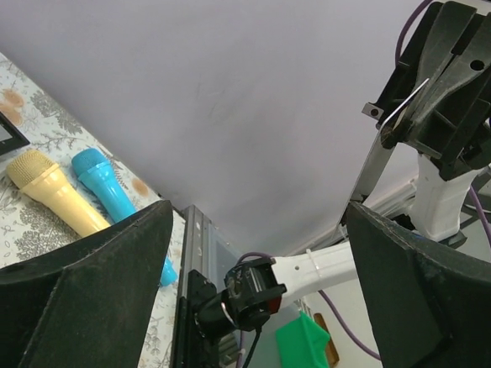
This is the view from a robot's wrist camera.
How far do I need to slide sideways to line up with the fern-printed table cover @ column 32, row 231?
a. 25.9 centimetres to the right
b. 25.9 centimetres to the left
b.
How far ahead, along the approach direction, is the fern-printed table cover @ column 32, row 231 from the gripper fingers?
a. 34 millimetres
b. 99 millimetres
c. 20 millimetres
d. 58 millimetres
b.
